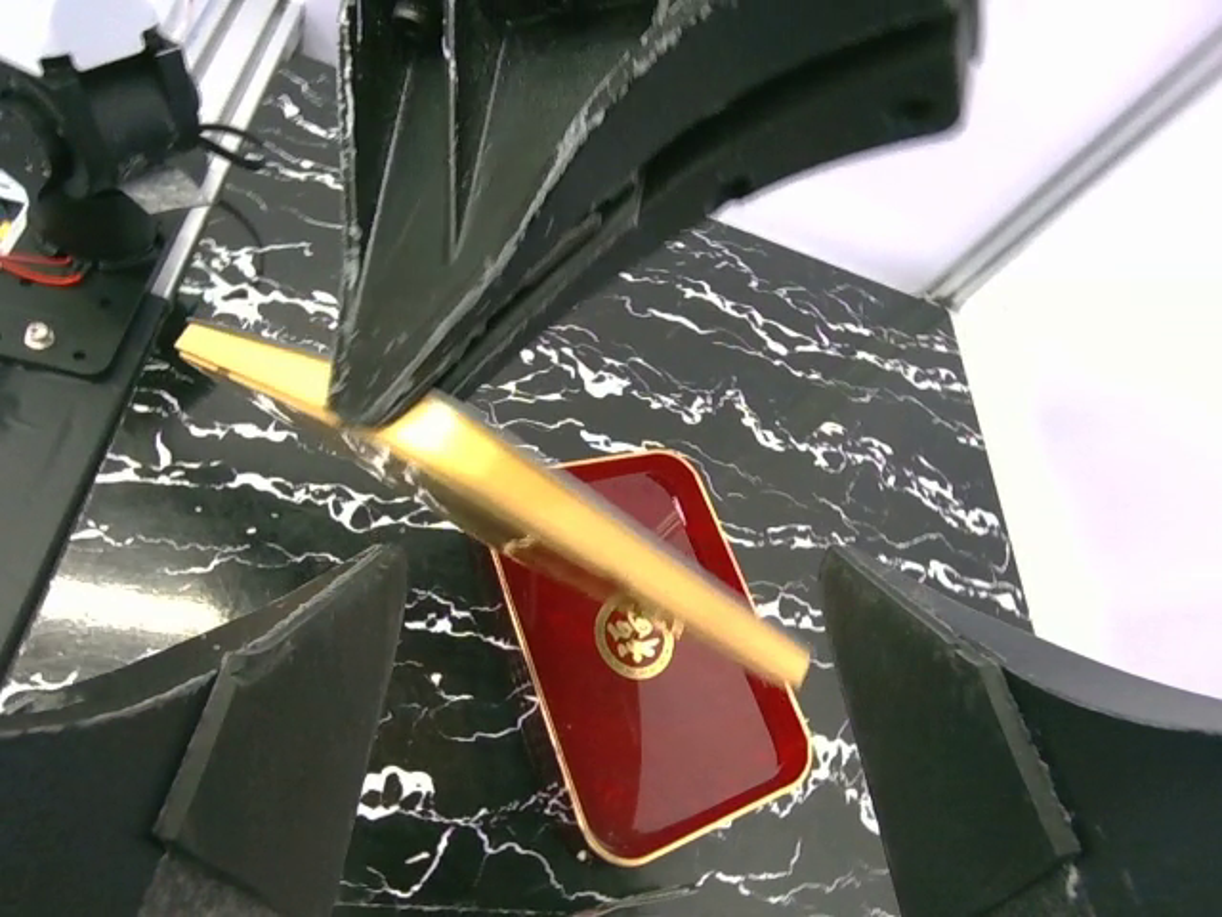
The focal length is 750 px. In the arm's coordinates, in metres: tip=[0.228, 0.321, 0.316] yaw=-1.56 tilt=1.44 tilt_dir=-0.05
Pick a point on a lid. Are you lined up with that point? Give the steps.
Lid: pixel (524, 507)
Where the gripper would land if lowered straight down: (363, 786)
Offset right in the picture: about -0.018 m (measured parallel to the ground, though from here the point appears right of the landing spot)
Offset up in the picture: about 0.010 m
Picture right, in the arm's axes = (cos(yaw), sin(yaw)) = (cos(-1.56), sin(-1.56)) = (0.011, -1.000)
Picture up, in the arm's axes = (-sin(yaw), cos(yaw)) = (1.000, 0.011)
Move = offset right * picture right + offset up * picture up = -0.018 * (0.011, -1.000) + 0.010 * (1.000, 0.011) = (0.010, 0.018) m
New position = tip + move = (0.228, 0.321) + (0.010, 0.018) = (0.238, 0.339) m
Length of the move = sqrt(0.010^2 + 0.018^2) = 0.021 m
Lined up (within 0.02 m)? 0.021 >= 0.02, so no
